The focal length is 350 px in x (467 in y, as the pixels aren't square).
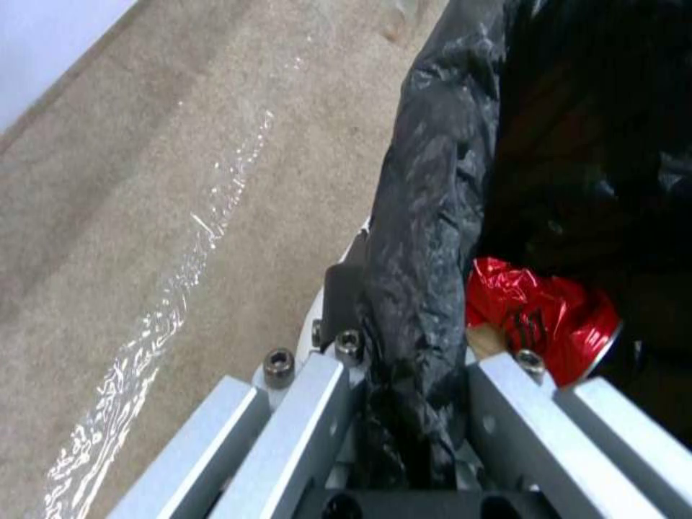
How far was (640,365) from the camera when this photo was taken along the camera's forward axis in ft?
0.643

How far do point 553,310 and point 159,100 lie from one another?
1.783 ft

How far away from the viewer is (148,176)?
18.59 inches

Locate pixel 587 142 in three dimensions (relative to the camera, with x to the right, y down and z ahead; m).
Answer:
(0.124, -0.044, 0.177)

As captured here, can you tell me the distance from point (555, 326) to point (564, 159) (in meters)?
0.074

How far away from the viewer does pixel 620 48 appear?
0.496 ft

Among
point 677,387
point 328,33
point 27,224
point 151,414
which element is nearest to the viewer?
point 677,387

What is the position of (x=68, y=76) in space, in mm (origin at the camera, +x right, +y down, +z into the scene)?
(-387, -192, 488)

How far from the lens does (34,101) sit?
457mm

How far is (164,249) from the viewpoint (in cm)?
44.2

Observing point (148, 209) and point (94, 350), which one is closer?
point (94, 350)

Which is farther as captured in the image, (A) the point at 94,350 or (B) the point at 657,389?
(A) the point at 94,350

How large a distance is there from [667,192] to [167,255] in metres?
0.466

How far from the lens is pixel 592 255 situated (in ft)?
0.672

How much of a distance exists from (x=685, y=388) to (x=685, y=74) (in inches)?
4.65

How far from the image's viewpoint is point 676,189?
16.6 cm

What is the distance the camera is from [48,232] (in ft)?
1.376

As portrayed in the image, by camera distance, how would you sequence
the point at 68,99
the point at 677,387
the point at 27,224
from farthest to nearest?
the point at 68,99 > the point at 27,224 > the point at 677,387

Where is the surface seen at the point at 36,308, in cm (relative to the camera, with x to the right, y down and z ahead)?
(-34.4, 4.1, 38.9)

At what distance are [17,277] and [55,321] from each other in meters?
0.061

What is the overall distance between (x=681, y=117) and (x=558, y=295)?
8.8 cm

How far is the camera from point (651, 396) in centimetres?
19.0

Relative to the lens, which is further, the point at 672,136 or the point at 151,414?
the point at 151,414
